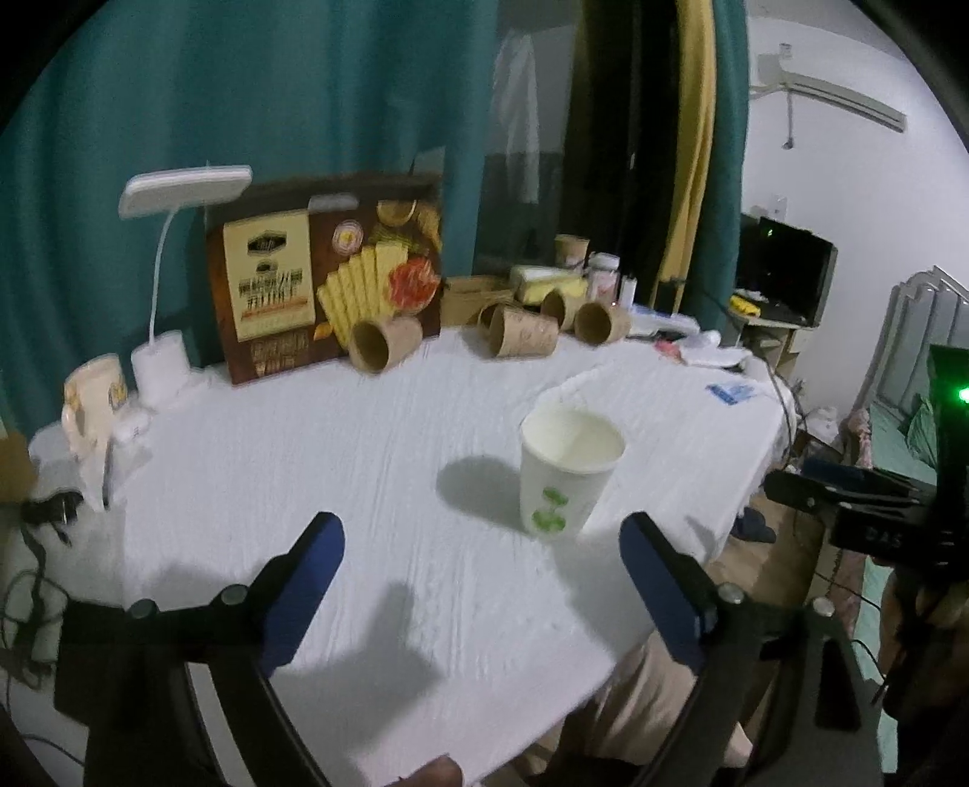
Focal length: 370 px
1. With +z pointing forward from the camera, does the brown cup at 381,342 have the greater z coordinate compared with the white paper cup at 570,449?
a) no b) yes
b)
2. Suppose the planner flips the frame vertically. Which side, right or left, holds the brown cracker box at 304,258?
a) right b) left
b)
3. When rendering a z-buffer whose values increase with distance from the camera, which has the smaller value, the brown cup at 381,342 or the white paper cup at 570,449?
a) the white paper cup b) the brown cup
a)
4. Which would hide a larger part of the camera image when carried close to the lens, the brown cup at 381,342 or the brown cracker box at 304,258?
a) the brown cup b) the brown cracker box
b)
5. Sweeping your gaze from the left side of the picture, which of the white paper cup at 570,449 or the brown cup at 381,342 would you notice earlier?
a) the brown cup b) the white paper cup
a)
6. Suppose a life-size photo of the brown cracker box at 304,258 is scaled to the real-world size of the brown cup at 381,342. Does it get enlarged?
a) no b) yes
a)
